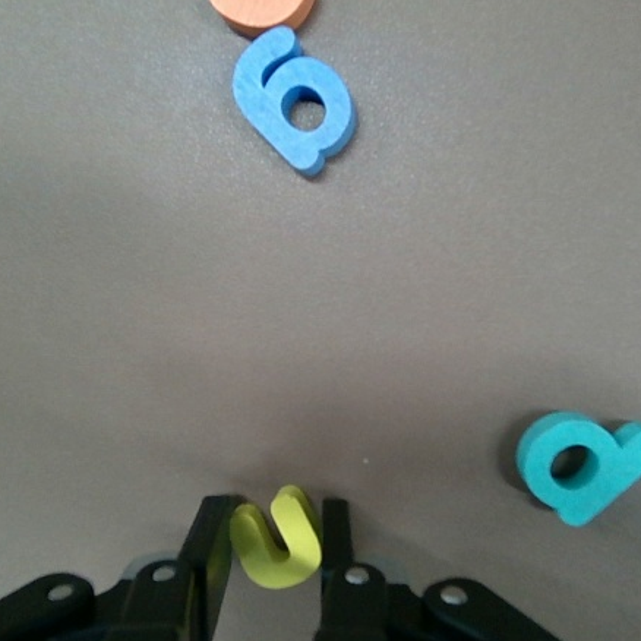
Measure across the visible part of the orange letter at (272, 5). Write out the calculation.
Real size: about 2.6 cm
Edges: (211, 5), (313, 5)
Size in pixels = 313 - 211 = 102 px
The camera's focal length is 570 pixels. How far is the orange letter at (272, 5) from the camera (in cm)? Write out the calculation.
Distance from the camera = focal length * real size / size in pixels = 570 * 2.6 / 102 = 14.5 cm
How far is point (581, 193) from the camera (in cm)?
14.2
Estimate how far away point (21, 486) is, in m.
0.172
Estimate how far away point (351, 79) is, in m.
0.148
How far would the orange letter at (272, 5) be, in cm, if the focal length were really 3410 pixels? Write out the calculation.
Distance from the camera = focal length * real size / size in pixels = 3410 * 2.6 / 102 = 86.9 cm
